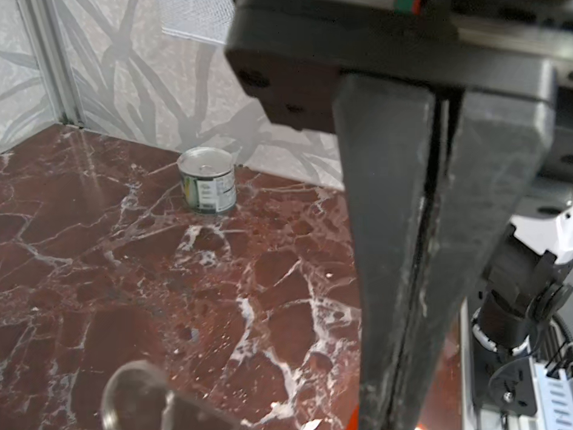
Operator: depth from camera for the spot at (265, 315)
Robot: 495 millimetres
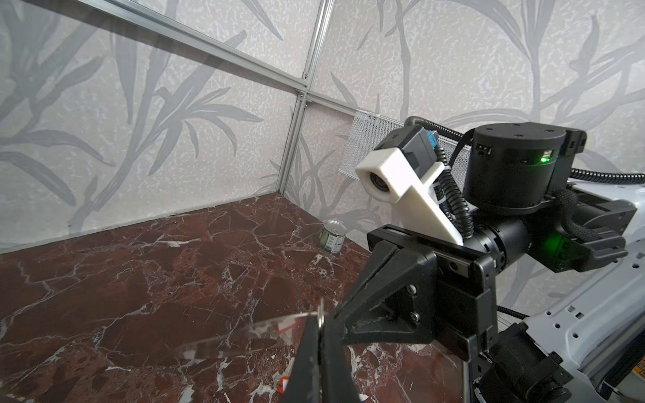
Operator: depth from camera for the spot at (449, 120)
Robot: 637 millimetres
